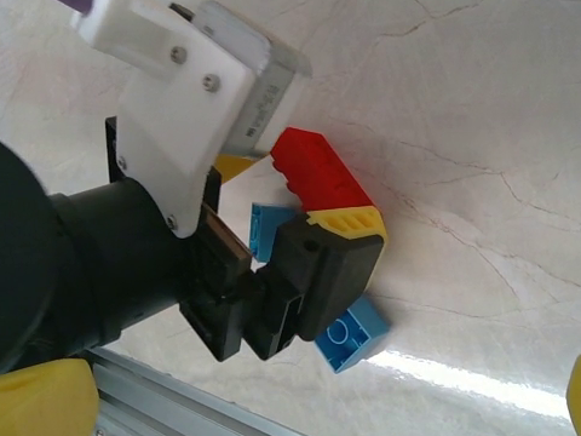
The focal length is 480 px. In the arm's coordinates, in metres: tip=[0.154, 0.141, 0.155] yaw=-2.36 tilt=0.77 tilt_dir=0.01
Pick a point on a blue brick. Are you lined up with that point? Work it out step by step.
Blue brick: pixel (354, 336)
Where the gripper would land, going straight down: (518, 291)
Offset right in the image ≈ -0.078 m
Offset up in the image ≈ -0.027 m
Image right, in the arm's axes = (cos(yaw), sin(yaw)) = (cos(-2.36), sin(-2.36)) = (-0.710, -0.704)
Image up, in the arm's axes = (-sin(yaw), cos(yaw)) = (0.704, -0.710)
Move = offset right × image right + offset up × image up = -0.078 × (-0.710, -0.704) + (-0.027) × (0.704, -0.710) = (0.036, 0.074) m
New position = tip + move = (0.154, 0.141) + (0.036, 0.074) = (0.190, 0.215) m
Length of the move = √(0.036² + 0.074²) = 0.082 m
Lined up (within 0.02 m)? 0.082 ≥ 0.02, so no
